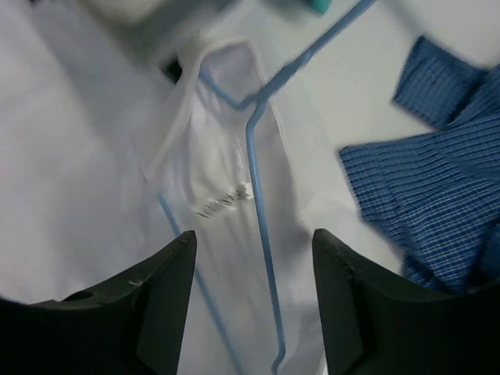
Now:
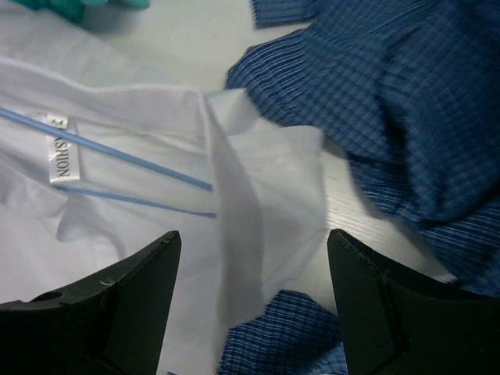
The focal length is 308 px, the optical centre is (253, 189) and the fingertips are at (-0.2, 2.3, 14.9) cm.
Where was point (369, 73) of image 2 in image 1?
[483, 212]
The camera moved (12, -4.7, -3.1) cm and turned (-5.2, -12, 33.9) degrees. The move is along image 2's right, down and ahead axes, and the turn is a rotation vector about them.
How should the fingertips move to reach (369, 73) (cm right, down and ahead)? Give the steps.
In image 1: (483, 212)
Lens distortion: small
Without the rotation = (483, 212) rotated by (5.2, 12, -33.9) degrees = (563, 3)
Shift in x = 563 - 369 = 194 px
Pixels from centre = 563 - 253 = 310 px
Depth = (focal length · move right - pixels from centre · move ahead) / shift = (308 · 12 - 310 · (-3.1)) / 194 = (3696 - (-961)) / 194 = 4657 / 194 = 24.0 cm
Right of the camera = (x - centre x) · depth / focal length = (369 - 253) · 24.0 / 308 = 9.0 cm
Down from the camera = (y - centre y) · depth / focal length = (73 - 189) · 24.0 / 308 = -9.0 cm
Offset = (right, down, depth) - fingertips = (9.0, -9.0, 24.0) - (-0.2, 2.3, 14.9) = (9.2, -11.3, 9.1) cm
Would closing now pinch that exact spot? no
